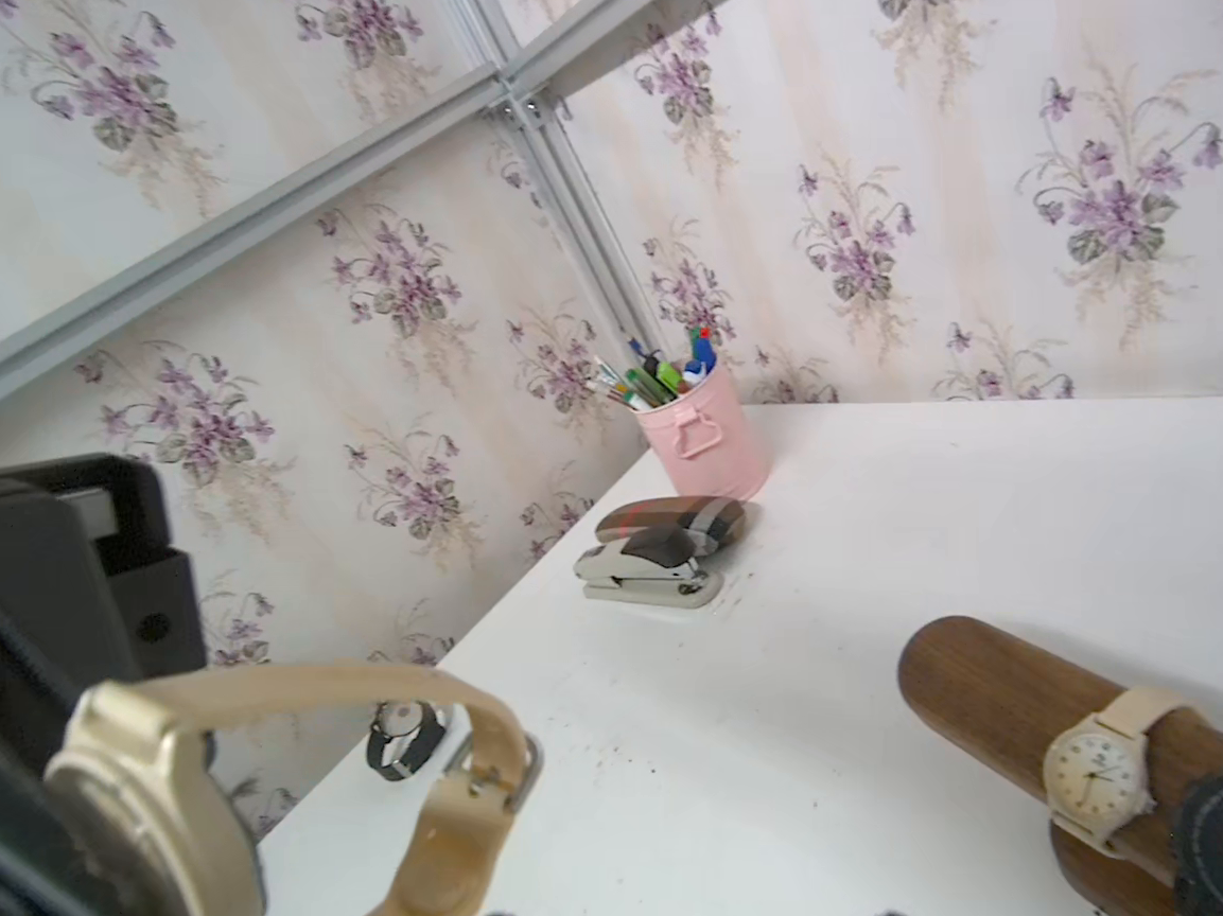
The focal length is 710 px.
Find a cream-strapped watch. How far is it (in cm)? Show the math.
Location: (1094, 767)
Endpoints: (1081, 838), (1128, 689)
Apparent span = sqrt((1128 - 1081)**2 + (838 - 689)**2) = 156 px
Real span ~ 5.2 cm
Depth = focal length * real span / apparent span = 710 * 5.2 / 156 = 23.7 cm
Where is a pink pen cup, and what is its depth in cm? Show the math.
Location: (698, 430)
Endpoints: (681, 394), (740, 499)
Apparent span = sqrt((740 - 681)**2 + (499 - 394)**2) = 120 px
Real span ~ 10.9 cm
Depth = focal length * real span / apparent span = 710 * 10.9 / 120 = 64.5 cm
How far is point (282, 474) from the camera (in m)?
0.675
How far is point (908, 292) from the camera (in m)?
0.628
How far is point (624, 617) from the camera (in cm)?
62.0
